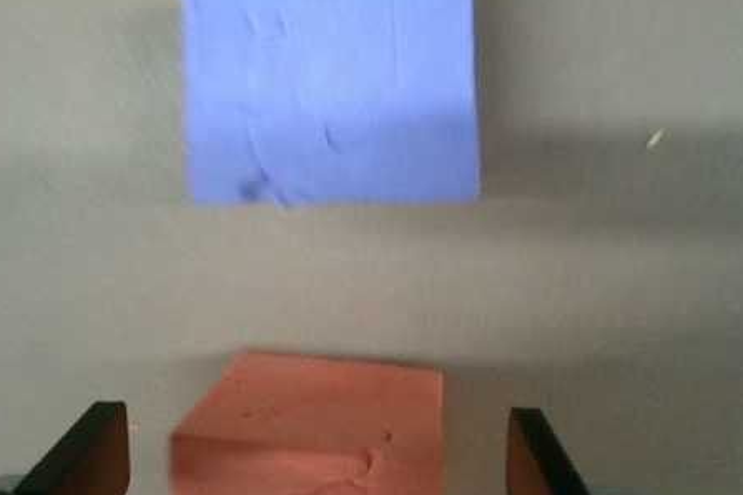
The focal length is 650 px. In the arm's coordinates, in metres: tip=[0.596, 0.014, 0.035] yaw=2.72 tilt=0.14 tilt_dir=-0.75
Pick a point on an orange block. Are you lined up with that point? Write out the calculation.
Orange block: at (308, 477)
Spot straight below the gripper: (318, 444)
Error right in the picture ≈ 0.002 m
Error up in the picture ≈ 0.003 m
Picture right, in the arm's axes = (cos(yaw), sin(yaw)) = (cos(2.72), sin(2.72)) = (-0.912, 0.409)
Picture up, in the arm's axes = (-sin(yaw), cos(yaw)) = (-0.409, -0.912)
Move = error right × picture right + error up × picture up = 0.002 × (-0.912, 0.409) + 0.003 × (-0.409, -0.912) = (-0.003, -0.002) m
Target = tip + move = (0.596, 0.014) + (-0.003, -0.002) = (0.593, 0.012) m
Distance to move = √((-0.003)² + (-0.002)²) = 0.004 m
Lined up (within 0.02 m)? 0.004 < 0.02, so yes
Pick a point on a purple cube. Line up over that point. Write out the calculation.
Purple cube: at (329, 60)
Spot straight below the gripper: (318, 444)
Error right in the picture ≈ 0.009 m
Error up in the picture ≈ 0.093 m
Picture right, in the arm's axes = (cos(yaw), sin(yaw)) = (cos(2.72), sin(2.72)) = (-0.912, 0.409)
Picture up, in the arm's axes = (-sin(yaw), cos(yaw)) = (-0.409, -0.912)
Move = error right × picture right + error up × picture up = 0.009 × (-0.912, 0.409) + 0.093 × (-0.409, -0.912) = (-0.046, -0.081) m
Target = tip + move = (0.596, 0.014) + (-0.046, -0.081) = (0.550, -0.067) m
Distance to move = √((-0.046)² + (-0.081)²) = 0.093 m
Lined up to begin with (within 0.02 m)? 0.093 ≥ 0.02, so no
